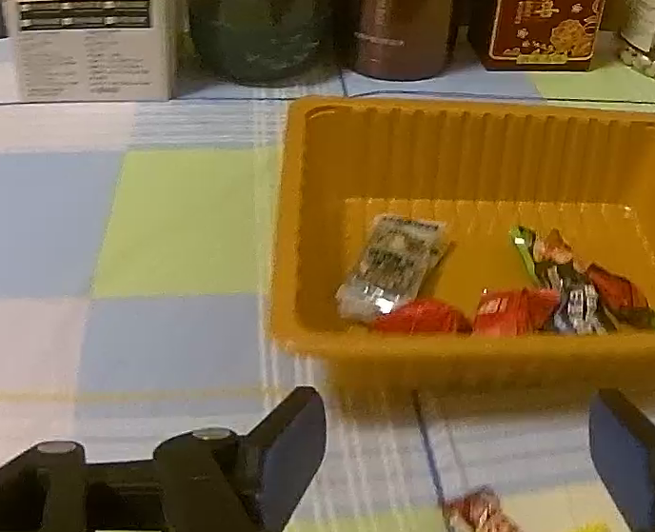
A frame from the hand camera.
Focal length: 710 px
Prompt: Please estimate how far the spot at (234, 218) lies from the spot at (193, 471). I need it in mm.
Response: 373 mm

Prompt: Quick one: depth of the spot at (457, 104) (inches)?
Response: 17.8 in

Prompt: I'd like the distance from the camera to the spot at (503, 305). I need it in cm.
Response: 37.3 cm

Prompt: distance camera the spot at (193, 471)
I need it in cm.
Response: 9.3 cm

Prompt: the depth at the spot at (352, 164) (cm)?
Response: 46.3 cm

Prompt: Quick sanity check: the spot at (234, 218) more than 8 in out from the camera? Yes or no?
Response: yes

